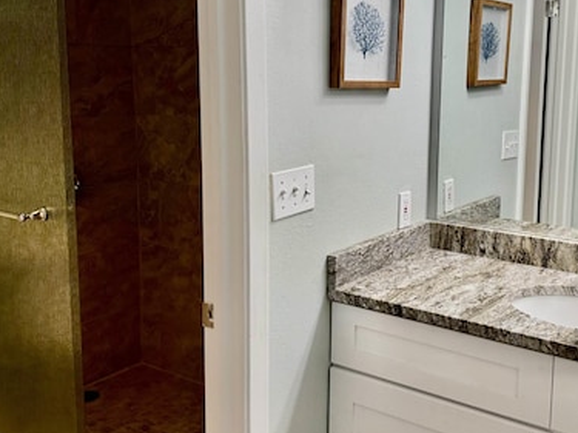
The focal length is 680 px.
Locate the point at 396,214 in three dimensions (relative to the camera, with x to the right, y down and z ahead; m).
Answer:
(0.31, 0.00, 1.96)

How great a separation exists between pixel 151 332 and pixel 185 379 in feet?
0.90

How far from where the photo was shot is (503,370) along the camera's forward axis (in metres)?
1.48

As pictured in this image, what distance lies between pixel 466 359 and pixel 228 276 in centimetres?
56

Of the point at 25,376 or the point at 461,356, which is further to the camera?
the point at 25,376

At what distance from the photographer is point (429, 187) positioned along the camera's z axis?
207 cm

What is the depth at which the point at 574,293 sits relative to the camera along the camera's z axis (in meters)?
1.71

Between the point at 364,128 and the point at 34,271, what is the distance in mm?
1226

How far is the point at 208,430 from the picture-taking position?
5.42ft

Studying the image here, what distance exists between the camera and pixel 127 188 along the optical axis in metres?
3.13

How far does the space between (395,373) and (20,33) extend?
5.00 feet

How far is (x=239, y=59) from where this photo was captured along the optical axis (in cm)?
140

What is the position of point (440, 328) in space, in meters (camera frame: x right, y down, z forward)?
(0.35, 0.26, 1.56)

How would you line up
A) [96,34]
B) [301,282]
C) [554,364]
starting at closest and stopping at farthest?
1. [554,364]
2. [301,282]
3. [96,34]

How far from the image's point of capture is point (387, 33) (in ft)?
5.77

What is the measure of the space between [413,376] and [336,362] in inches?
9.2

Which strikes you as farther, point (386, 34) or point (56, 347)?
point (56, 347)

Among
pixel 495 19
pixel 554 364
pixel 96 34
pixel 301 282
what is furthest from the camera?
pixel 96 34

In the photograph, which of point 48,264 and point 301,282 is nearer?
point 301,282

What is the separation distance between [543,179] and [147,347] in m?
2.06

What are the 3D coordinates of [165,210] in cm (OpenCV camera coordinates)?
(-54, -3, 310)

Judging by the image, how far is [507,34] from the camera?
1980mm

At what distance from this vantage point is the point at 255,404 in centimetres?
158
